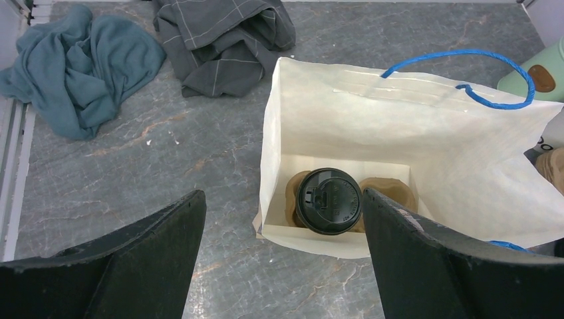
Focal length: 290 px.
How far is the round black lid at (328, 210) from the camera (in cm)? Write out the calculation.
Physical span ≈ 8.5 cm
Endpoints: (328, 168), (328, 234)
Span in pixels = 234 - 168 = 66 px
Distance from the camera = focal length * physical span / span in pixels = 290 * 8.5 / 66 = 37.3 cm
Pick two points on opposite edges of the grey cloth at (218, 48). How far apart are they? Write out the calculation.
Physical span ≈ 23.7 cm
Endpoints: (164, 48), (290, 48)
Span in pixels = 290 - 164 = 126 px
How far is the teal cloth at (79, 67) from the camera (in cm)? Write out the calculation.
Physical span ≈ 21.3 cm
Endpoints: (43, 118), (116, 16)
Span in pixels = sqrt((116 - 43)^2 + (118 - 16)^2) = 125 px
Distance from the camera = focal length * physical span / span in pixels = 290 * 21.3 / 125 = 49.4 cm
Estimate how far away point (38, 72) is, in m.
0.431
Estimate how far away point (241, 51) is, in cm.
50.8
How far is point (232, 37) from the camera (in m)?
0.491
